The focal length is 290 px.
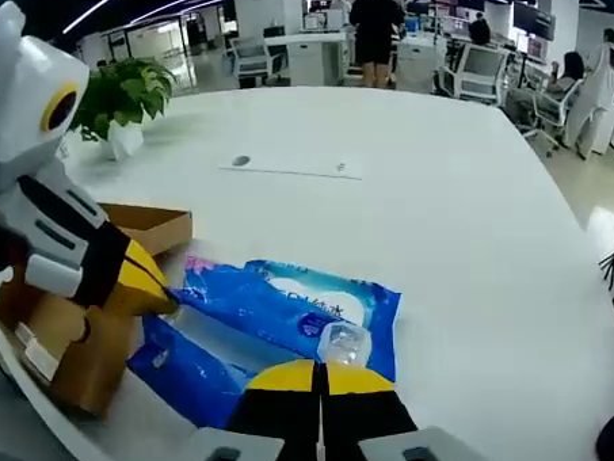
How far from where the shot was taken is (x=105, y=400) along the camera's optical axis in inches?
8.76

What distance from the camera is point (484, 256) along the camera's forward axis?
0.34m

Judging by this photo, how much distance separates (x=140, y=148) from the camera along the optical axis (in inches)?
29.43

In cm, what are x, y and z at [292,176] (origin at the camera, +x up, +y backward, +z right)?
(9.8, -51.6, -2.8)

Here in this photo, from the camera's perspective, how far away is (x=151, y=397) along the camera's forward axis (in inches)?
9.37

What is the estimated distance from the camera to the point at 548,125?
2207mm

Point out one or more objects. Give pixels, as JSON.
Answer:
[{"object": "open cardboard shoe box", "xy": [75, 322]}]

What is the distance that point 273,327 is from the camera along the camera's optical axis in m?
0.14

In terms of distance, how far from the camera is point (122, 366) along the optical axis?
0.854 feet

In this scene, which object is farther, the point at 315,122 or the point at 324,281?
the point at 315,122

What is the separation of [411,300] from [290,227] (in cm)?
20.0

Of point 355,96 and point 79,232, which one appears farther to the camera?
point 355,96

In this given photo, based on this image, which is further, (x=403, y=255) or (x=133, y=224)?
(x=133, y=224)

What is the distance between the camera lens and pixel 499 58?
1.68 m

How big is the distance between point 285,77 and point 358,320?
347.2cm

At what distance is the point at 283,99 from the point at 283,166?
1.504 ft

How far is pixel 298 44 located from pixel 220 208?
2973 mm

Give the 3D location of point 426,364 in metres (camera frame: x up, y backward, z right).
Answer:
(-0.135, -0.247, 0.119)
